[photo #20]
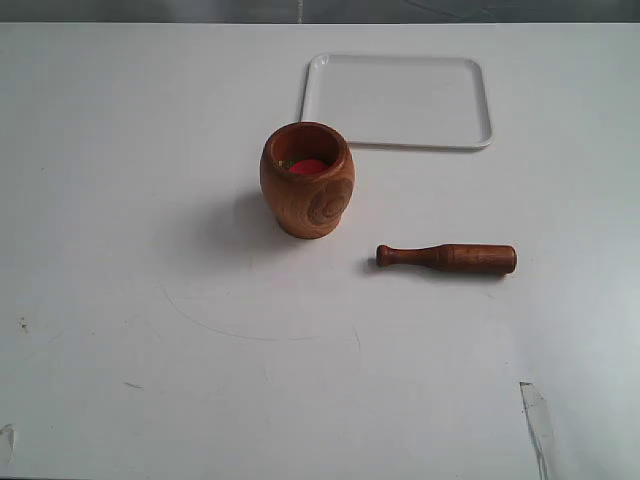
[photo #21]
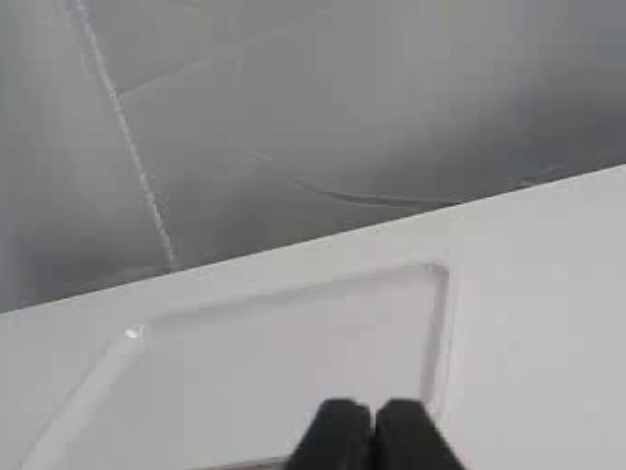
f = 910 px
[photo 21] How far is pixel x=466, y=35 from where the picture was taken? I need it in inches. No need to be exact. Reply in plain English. By my estimate, pixel x=466, y=35 is 30 inches from the camera.
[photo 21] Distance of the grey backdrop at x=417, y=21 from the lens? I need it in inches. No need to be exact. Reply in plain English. The range from the camera to the grey backdrop at x=417, y=21 is 30 inches.
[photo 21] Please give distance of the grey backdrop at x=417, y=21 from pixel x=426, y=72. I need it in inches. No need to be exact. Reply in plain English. The straight-line distance between the grey backdrop at x=417, y=21 and pixel x=426, y=72 is 2 inches.
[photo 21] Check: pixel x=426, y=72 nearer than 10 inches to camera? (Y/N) N
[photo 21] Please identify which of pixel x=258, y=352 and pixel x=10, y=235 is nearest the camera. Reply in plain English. Of pixel x=258, y=352 and pixel x=10, y=235, the one in front from the camera's view is pixel x=258, y=352.
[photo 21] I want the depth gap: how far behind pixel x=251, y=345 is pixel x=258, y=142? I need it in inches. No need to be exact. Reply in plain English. From the camera, pixel x=258, y=142 is more distant than pixel x=251, y=345 by 8 inches.
